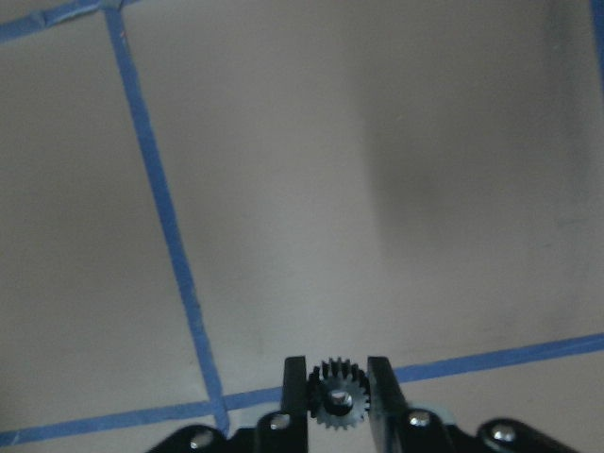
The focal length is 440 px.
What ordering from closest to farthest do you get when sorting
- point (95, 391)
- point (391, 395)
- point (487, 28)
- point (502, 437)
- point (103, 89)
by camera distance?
point (502, 437), point (391, 395), point (487, 28), point (103, 89), point (95, 391)

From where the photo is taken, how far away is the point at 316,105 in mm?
234

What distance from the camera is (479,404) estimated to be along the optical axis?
0.251 meters

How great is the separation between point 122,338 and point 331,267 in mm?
134

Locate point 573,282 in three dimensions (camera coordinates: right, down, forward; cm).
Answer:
(14.5, 3.0, 23.6)

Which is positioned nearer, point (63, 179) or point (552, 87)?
point (552, 87)

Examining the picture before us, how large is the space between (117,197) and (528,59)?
0.232 m

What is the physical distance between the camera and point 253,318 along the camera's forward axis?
10.04 inches

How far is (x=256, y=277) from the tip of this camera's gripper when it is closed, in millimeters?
103

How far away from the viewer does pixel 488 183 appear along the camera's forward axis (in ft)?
0.761

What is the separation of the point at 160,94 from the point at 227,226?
0.080 meters

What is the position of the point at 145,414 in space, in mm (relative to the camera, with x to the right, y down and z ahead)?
(-98, 116, 271)

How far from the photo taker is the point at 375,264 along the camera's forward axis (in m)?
0.244

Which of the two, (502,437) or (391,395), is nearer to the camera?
(502,437)

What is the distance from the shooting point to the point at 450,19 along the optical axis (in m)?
0.221

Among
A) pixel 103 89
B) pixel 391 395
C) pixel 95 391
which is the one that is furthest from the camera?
pixel 95 391

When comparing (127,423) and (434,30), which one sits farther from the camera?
(127,423)

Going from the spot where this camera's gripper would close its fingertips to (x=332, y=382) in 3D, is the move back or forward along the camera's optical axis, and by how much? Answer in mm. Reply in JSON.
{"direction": "back", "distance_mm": 18}

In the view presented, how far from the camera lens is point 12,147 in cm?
25.2

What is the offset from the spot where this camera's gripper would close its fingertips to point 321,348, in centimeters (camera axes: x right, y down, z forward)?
(-0.2, 1.3, 9.4)

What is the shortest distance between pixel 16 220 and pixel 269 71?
0.173 metres

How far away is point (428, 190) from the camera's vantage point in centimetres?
23.5

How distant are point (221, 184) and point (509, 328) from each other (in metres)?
0.179

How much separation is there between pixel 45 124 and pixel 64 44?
4.5 cm

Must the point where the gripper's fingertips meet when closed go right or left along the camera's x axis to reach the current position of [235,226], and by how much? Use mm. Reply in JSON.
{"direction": "left", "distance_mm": 50}

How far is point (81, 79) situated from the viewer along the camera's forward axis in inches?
9.56

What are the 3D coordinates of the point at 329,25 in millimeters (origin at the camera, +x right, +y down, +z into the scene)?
(13, -104, 227)
